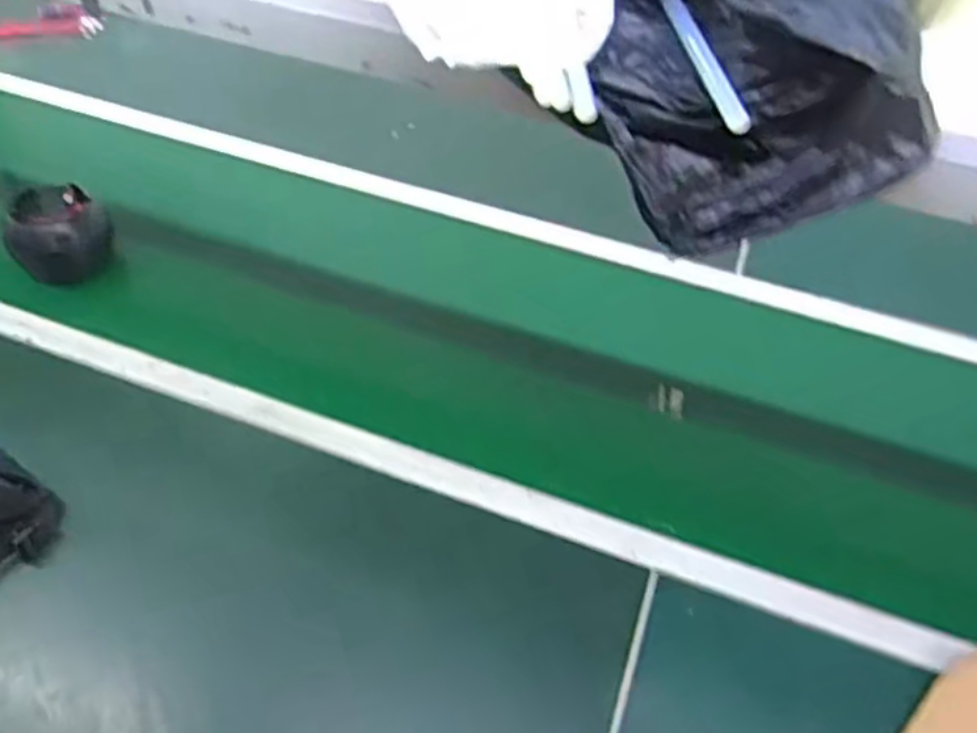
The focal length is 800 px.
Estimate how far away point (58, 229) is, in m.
1.02
